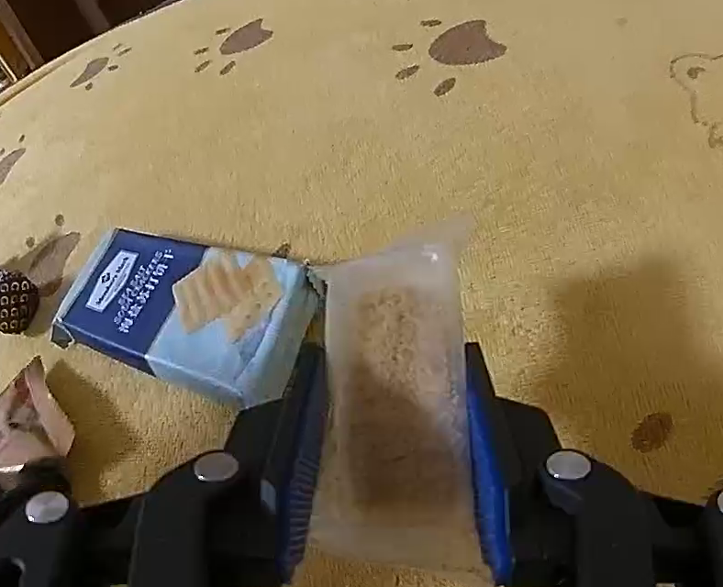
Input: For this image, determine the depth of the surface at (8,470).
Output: 17.9 centimeters.
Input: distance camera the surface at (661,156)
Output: 18.3 centimeters.
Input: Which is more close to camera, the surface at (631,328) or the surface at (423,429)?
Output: The surface at (423,429).
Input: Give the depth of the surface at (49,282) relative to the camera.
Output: 26.5 centimeters.
